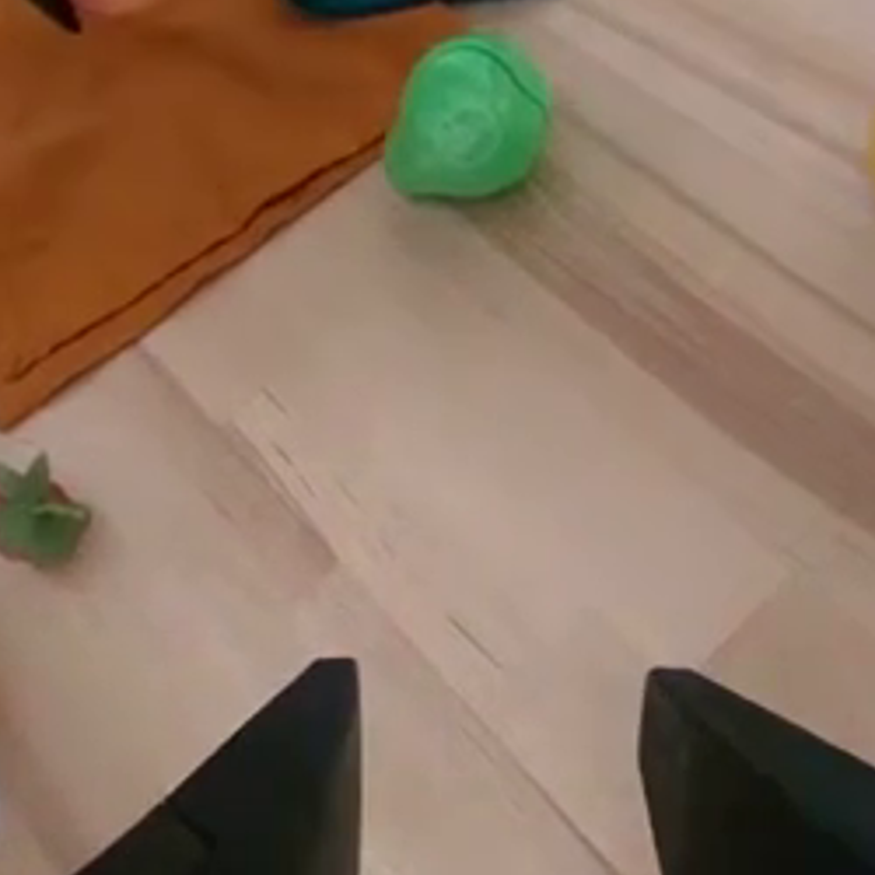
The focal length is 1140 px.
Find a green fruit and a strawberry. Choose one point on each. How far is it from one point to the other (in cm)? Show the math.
Green fruit: at (467, 141), depth: about 36.5 cm
Strawberry: at (29, 516), depth: about 39.4 cm
Gap across the image: about 19.1 cm
Depth gap = 39.4 - 36.5 = 2.9 cm
Distance = sqrt(gap across the image^2 + depth gap^2) = sqrt(19.1^2 + 2.9^2) = 19.3 cm
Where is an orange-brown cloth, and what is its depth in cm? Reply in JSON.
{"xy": [117, 148], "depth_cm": 46.4}
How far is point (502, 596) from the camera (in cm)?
34.8
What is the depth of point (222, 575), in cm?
38.8
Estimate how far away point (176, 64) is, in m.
0.466
